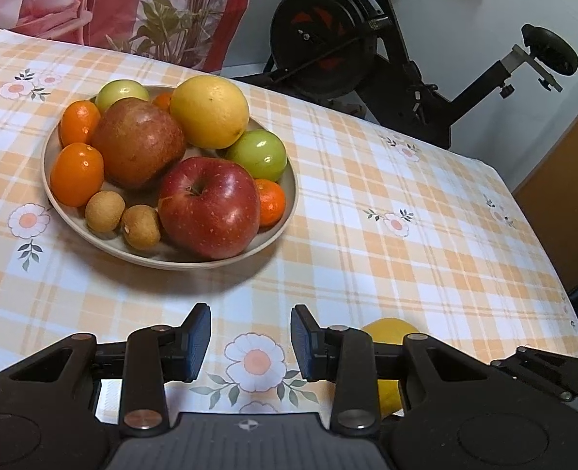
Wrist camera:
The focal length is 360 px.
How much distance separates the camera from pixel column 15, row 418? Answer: approx. 47 mm
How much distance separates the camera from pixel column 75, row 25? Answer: approx. 489 mm
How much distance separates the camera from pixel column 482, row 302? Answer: approx. 336 mm
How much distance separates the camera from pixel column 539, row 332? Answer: approx. 348 mm
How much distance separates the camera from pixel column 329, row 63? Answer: approx. 1274 mm
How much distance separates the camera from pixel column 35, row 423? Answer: approx. 48 mm
